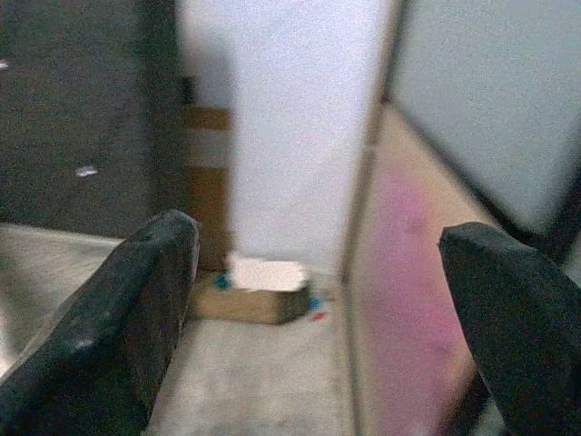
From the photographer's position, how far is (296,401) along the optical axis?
94.6cm

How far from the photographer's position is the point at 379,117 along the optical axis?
1.005 meters

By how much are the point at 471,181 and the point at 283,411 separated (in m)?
0.764

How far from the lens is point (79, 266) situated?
74.6cm

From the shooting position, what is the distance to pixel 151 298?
0.221 feet

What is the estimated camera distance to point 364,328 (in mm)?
850

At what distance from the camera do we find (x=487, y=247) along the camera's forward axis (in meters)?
0.079

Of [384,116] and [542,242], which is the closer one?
[542,242]

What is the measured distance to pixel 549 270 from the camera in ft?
0.229

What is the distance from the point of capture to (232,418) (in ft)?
2.961

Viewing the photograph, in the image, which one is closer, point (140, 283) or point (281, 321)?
point (140, 283)

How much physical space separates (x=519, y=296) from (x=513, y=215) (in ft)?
1.009

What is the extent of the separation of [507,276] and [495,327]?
0.041 ft

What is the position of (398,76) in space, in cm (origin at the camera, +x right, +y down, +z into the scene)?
(25.8, -32.7, 86.5)

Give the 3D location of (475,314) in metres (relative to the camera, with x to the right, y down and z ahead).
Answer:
(0.043, 0.023, 0.085)

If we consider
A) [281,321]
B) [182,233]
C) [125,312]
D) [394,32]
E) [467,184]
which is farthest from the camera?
[281,321]

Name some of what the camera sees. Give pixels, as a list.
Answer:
- box (263,295)
